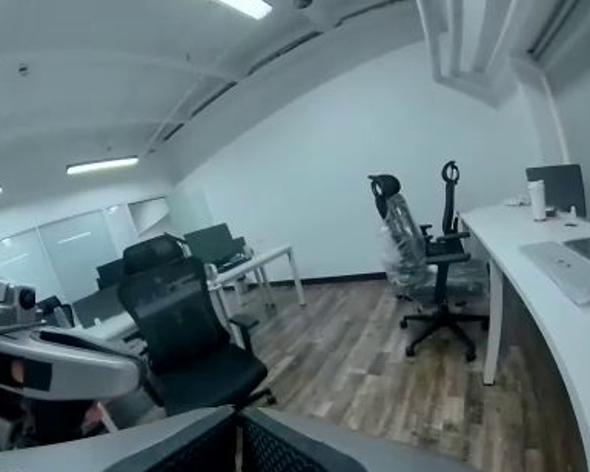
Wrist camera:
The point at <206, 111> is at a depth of 3.74 m.
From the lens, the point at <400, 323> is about 1.78 m away.
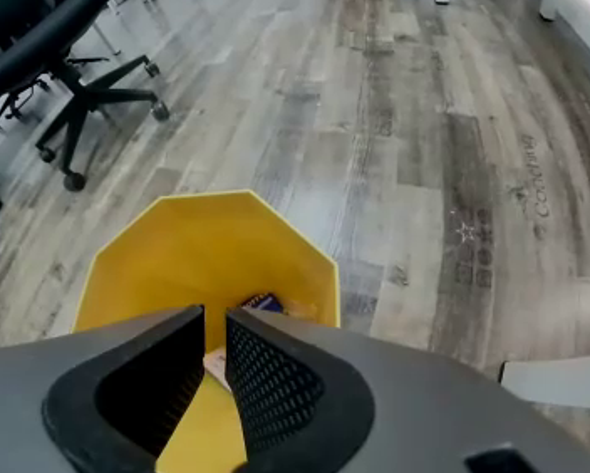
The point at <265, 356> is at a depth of 0.09 m.
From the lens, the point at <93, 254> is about 0.53 m away.
